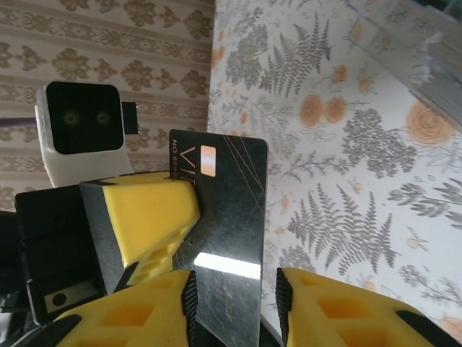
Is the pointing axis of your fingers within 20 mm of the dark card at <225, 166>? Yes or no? No.
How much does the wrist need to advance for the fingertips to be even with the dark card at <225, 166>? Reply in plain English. Close to 20 mm.
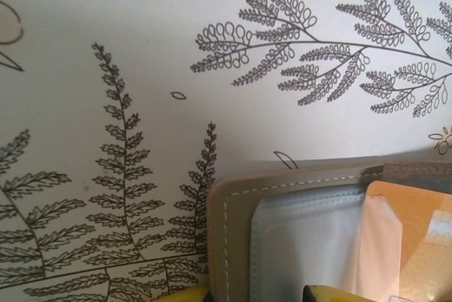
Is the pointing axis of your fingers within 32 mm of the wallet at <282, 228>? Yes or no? Yes.
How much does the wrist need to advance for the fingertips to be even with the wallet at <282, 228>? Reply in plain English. Close to 8 mm.
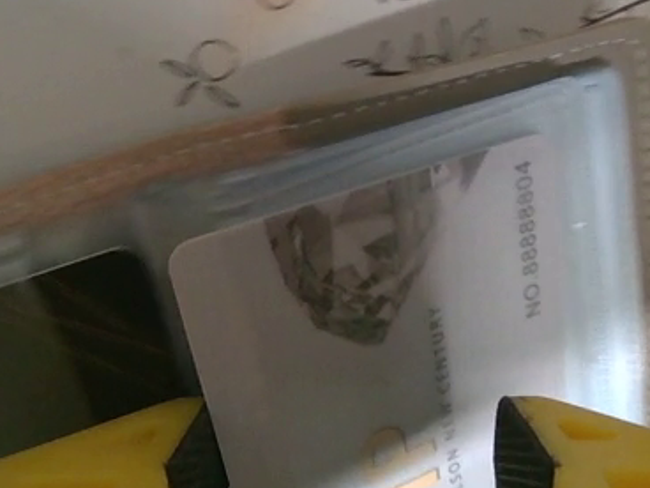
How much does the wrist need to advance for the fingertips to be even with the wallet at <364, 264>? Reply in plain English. Close to 6 mm.
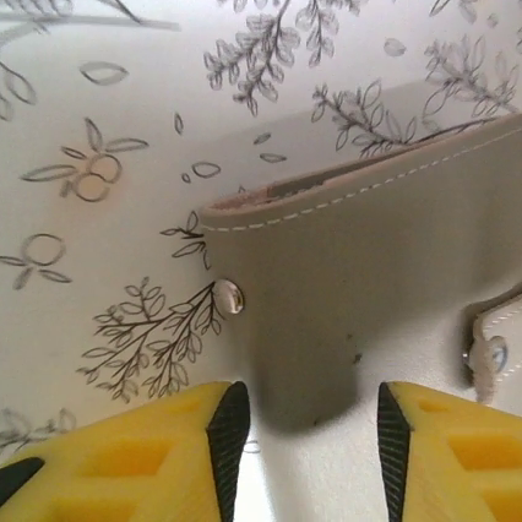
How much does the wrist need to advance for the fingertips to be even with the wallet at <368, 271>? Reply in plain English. Close to 10 mm.
